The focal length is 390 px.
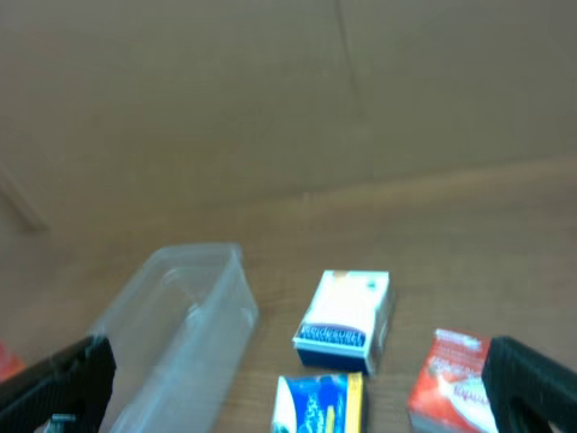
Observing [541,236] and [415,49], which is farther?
[415,49]

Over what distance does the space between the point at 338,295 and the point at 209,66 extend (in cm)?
43.8

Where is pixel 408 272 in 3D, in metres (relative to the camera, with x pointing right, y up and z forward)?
(0.147, -0.069, 0.476)

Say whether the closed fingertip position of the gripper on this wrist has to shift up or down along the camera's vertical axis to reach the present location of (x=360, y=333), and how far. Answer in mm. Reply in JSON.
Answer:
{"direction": "down", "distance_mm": 79}

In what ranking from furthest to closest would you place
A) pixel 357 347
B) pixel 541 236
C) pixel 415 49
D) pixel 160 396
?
pixel 415 49 > pixel 541 236 > pixel 357 347 > pixel 160 396

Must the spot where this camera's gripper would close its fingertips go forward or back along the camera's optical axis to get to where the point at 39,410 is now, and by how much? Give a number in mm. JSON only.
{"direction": "back", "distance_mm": 25}

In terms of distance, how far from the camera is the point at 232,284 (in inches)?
17.24

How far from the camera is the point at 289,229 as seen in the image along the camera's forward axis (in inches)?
25.07

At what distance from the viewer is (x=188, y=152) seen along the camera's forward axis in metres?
0.754

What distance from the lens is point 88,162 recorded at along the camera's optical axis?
83.6cm

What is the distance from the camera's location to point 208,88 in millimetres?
667

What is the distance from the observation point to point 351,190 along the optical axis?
0.675m

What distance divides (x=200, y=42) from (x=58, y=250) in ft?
1.814

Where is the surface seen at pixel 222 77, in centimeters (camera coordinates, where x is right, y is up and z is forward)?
(-10.9, 23.1, 64.9)

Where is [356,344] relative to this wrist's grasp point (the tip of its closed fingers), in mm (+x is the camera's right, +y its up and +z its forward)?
(63, -87, 273)

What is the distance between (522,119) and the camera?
56.1 centimetres

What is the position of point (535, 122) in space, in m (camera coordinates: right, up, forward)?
(0.360, 0.137, 0.557)

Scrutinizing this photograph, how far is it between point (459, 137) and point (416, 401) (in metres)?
0.428

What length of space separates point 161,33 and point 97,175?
1.203 feet

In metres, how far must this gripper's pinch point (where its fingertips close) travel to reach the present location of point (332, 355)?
0.309

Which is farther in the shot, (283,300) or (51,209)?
(51,209)

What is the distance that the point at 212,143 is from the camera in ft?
2.394

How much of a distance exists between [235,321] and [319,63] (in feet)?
1.314

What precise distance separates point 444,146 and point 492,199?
12.2 cm

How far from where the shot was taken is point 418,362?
375 millimetres

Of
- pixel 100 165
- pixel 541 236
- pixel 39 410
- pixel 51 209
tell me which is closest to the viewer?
pixel 39 410

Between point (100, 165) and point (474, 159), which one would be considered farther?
point (100, 165)
